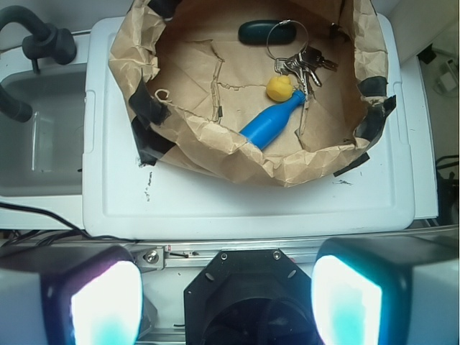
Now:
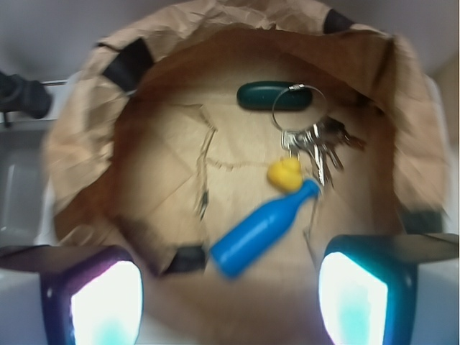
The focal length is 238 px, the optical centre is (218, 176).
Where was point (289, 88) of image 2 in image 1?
[279, 23]
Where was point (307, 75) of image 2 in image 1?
[292, 14]
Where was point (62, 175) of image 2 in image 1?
[131, 71]
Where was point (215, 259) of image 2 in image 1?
hidden
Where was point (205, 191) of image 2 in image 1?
[219, 106]
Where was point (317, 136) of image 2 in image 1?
[301, 61]
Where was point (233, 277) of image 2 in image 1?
hidden
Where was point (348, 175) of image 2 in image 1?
[325, 88]
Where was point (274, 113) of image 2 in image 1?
[268, 46]
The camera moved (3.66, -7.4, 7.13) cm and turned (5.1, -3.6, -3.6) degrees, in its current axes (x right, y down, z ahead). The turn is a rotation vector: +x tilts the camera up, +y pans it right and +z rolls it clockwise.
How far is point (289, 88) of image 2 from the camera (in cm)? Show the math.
Same point in image 1: (279, 23)
Lens distortion: too large to triangulate
Depth: about 22.5 cm
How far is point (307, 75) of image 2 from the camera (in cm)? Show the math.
Same point in image 1: (292, 14)
Lens distortion: too large to triangulate
Depth: about 23.4 cm
